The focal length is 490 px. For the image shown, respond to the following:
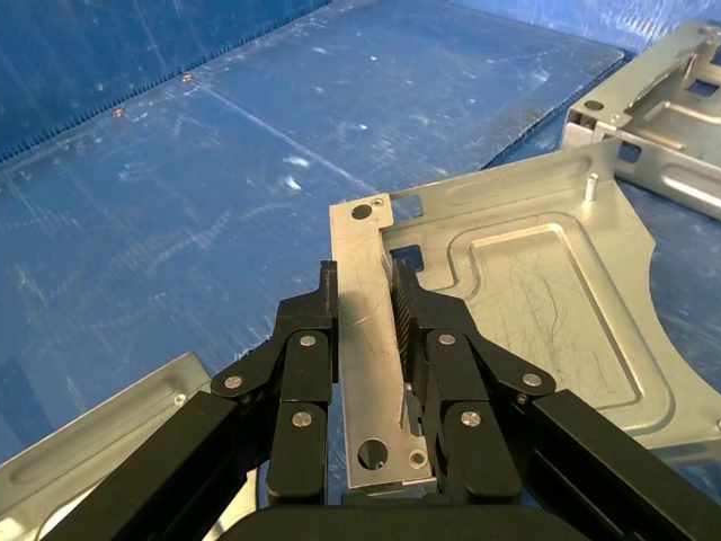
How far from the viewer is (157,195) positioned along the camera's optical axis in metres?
0.255

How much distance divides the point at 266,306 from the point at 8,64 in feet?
0.742

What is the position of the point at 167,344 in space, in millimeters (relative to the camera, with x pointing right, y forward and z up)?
(-76, 189, -29)

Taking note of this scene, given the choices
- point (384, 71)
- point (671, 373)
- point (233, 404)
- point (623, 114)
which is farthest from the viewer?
point (384, 71)

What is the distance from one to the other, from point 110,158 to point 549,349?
25.8 cm

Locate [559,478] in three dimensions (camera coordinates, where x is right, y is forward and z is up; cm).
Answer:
(3.9, 9.6, -4.0)

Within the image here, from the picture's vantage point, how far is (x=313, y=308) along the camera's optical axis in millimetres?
140

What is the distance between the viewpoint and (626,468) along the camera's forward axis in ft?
0.275

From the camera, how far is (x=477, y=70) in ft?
0.996

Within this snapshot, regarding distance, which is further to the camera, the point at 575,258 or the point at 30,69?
the point at 30,69

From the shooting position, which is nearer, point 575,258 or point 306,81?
point 575,258

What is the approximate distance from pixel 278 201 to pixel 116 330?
94mm

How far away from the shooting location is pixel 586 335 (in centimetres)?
17.1

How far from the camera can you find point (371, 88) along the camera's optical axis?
302 mm

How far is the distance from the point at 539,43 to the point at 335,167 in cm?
17.2

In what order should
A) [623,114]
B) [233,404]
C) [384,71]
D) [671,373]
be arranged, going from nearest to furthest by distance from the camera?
[233,404] → [671,373] → [623,114] → [384,71]

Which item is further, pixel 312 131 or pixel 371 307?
pixel 312 131

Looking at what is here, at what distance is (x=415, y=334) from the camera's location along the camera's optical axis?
0.438ft

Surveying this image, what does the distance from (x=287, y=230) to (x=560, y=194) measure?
0.117 meters

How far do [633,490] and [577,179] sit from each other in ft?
0.484

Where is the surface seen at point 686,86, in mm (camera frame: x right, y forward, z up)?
(173, 268, 98)

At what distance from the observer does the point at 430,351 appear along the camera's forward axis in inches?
4.56

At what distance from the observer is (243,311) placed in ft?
0.643
